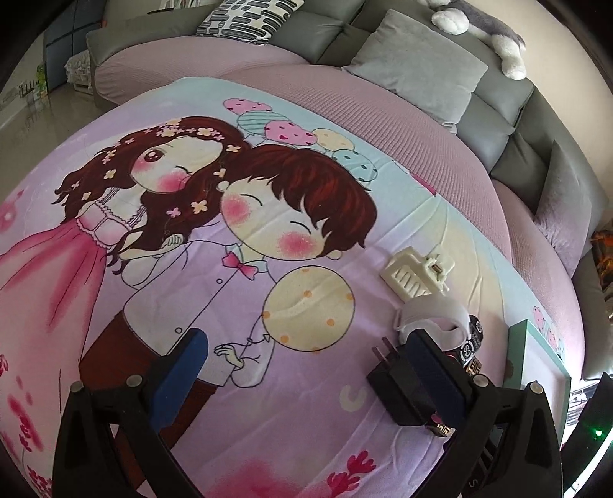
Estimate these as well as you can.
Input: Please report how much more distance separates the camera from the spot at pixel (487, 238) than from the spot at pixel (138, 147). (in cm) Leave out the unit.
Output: 12.7
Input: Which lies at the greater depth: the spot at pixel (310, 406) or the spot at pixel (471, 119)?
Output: spot at pixel (471, 119)
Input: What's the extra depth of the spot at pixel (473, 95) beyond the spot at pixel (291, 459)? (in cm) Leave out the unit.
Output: 41.2
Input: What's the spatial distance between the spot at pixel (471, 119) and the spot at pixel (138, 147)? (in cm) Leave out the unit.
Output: 92.2
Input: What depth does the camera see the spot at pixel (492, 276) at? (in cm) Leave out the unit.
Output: 24.6
